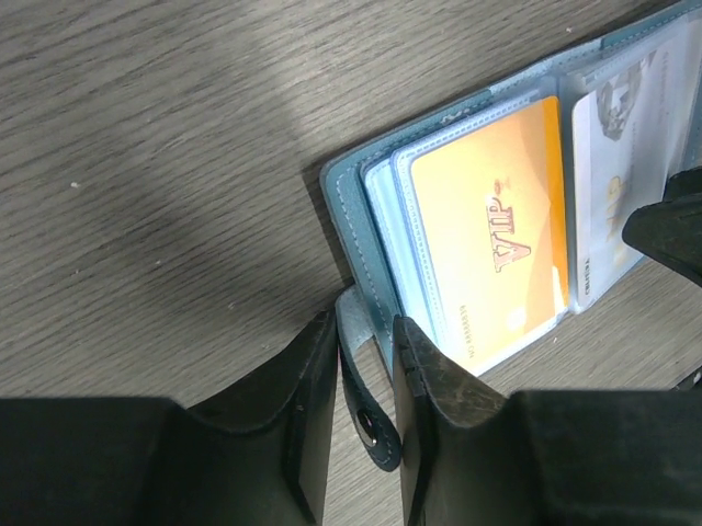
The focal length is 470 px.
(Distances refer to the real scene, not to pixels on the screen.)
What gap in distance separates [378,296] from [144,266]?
0.066 m

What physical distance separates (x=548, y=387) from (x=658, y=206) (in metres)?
0.103

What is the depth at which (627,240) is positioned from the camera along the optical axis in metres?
0.170

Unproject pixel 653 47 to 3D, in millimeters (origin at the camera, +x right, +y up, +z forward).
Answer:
(100, 71, 151)

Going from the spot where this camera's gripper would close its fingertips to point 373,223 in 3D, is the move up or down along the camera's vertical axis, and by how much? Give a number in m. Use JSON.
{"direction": "up", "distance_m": 0.030}

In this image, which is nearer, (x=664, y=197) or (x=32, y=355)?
(x=32, y=355)

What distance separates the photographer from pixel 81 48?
0.098 meters

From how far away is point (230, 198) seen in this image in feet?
0.405

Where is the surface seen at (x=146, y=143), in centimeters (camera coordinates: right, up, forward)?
(-4.7, 2.8, 11.0)

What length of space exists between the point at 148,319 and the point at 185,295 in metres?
0.011

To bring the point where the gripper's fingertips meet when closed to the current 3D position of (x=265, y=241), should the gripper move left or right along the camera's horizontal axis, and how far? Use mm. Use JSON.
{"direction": "left", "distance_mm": 27}

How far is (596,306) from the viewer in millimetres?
213

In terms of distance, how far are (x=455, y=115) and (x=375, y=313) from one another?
64mm

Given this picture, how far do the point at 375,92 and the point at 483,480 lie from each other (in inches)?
4.28

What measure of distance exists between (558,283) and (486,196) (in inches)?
2.24

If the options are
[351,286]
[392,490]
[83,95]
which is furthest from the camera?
[392,490]

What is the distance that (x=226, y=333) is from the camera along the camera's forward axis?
5.47 inches

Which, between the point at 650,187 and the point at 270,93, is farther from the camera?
the point at 650,187

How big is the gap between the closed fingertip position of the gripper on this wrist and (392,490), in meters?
0.098

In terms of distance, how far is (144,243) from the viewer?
0.119 metres

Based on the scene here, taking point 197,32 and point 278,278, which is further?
point 278,278

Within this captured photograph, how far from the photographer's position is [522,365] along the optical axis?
0.679ft

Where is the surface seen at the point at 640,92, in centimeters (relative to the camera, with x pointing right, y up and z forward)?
(9.8, 5.8, 15.5)

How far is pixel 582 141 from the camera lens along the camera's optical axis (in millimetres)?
150

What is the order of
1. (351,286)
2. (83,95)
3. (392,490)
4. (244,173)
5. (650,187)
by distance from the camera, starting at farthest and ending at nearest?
(392,490) > (650,187) > (351,286) > (244,173) > (83,95)

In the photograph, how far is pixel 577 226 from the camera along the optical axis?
0.543 feet

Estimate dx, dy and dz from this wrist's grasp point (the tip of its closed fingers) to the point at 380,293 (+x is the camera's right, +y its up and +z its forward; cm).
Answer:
(0.6, 1.0, -0.4)
